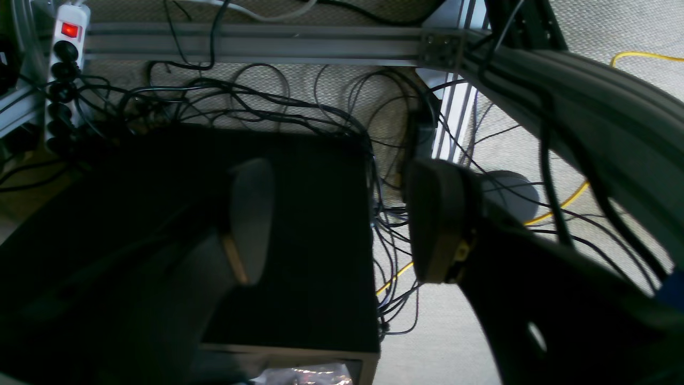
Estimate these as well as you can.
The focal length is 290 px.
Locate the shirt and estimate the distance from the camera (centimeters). Shirt not visible
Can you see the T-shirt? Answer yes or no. No
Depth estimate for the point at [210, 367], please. 28.1 centimetres
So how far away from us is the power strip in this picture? 47.8 centimetres
